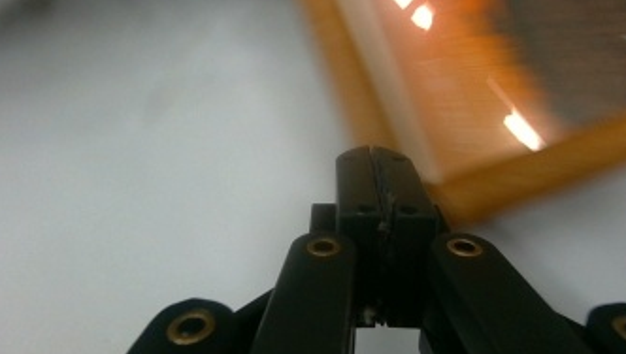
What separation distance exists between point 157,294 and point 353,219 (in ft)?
0.264

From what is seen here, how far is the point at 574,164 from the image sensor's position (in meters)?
0.103

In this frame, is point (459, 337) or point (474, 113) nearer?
point (459, 337)

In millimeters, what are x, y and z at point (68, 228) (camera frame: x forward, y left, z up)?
(142, 83, -17)

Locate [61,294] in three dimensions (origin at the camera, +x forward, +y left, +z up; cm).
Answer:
(13.3, 7.9, -3.7)

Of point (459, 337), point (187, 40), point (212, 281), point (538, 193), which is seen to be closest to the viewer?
point (459, 337)

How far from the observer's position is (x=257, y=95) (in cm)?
15.4

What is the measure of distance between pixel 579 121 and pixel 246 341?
0.103 metres

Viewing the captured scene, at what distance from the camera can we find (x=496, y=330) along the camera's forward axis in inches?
2.03

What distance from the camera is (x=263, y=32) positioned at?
6.55 inches

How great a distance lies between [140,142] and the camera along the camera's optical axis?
15.3cm

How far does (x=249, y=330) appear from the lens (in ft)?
0.208

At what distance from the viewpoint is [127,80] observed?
0.166 m

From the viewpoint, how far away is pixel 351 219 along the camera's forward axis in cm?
7.7

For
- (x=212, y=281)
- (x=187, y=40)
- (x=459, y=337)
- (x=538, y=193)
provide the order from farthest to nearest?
(x=187, y=40) → (x=212, y=281) → (x=538, y=193) → (x=459, y=337)

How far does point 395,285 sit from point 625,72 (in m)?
0.101

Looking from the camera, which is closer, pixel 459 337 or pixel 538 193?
pixel 459 337

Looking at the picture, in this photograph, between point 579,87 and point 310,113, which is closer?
point 579,87

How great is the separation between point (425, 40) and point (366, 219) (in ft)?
0.246

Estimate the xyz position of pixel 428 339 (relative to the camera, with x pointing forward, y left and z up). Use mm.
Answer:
(72, -20, -29)

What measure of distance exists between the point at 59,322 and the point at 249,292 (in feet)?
0.196

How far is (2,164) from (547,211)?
0.622 ft

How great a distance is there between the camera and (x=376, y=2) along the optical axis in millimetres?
137
